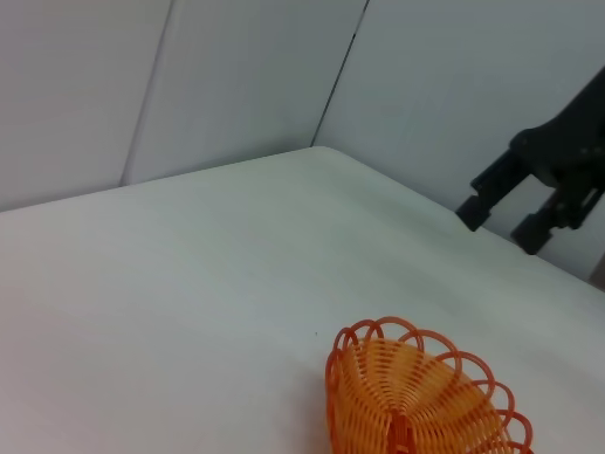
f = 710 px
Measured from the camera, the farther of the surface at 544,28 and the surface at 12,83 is the surface at 544,28.
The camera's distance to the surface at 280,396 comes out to 44.1 centimetres.
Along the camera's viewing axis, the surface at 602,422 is 55.1 centimetres out.
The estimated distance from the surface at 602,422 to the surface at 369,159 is 51.4 centimetres.
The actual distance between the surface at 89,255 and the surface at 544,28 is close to 60.3 centimetres.
